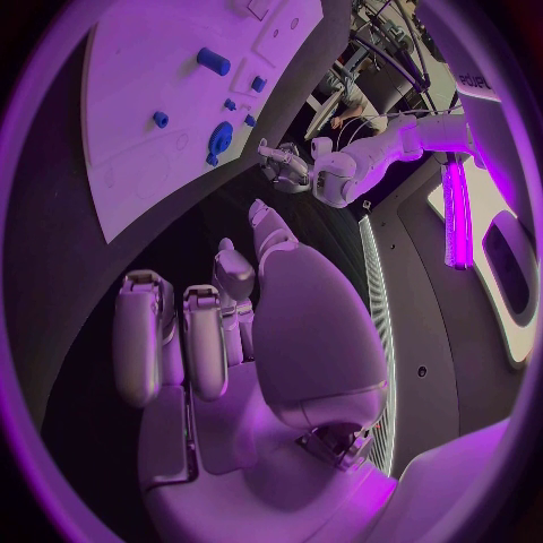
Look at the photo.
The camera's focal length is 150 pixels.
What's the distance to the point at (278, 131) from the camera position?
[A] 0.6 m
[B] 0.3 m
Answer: A
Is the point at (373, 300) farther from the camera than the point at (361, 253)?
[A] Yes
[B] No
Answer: B
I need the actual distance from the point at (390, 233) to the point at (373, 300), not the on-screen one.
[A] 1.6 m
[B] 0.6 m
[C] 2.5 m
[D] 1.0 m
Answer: D
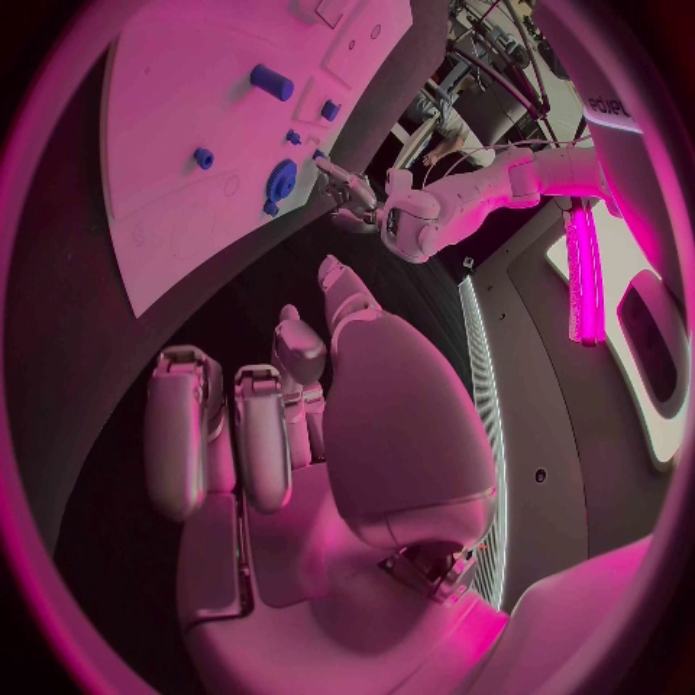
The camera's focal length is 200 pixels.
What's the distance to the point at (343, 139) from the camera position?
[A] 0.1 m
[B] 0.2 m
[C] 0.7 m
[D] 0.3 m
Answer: D
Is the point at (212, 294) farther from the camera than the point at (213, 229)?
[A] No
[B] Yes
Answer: B
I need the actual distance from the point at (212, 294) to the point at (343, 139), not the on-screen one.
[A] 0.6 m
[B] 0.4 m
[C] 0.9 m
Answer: B
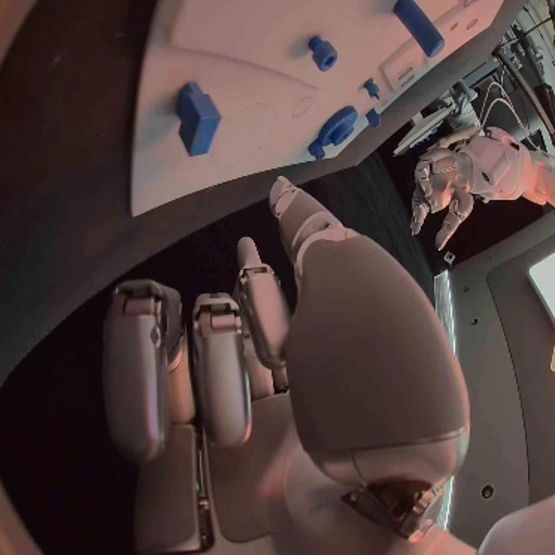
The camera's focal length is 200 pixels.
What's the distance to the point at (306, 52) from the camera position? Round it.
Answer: 0.1 m
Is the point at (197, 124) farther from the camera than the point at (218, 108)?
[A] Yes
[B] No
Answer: B
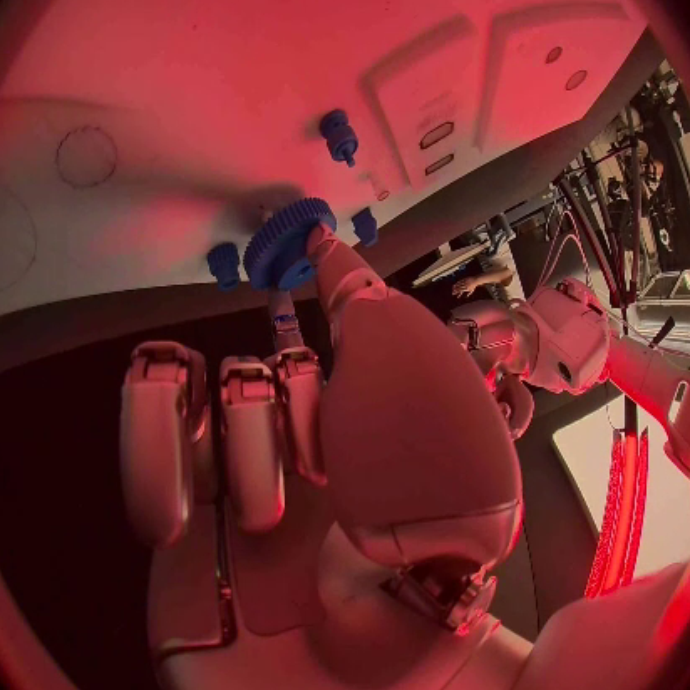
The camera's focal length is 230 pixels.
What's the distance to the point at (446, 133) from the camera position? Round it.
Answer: 0.1 m
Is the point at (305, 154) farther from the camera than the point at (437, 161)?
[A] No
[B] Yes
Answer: A
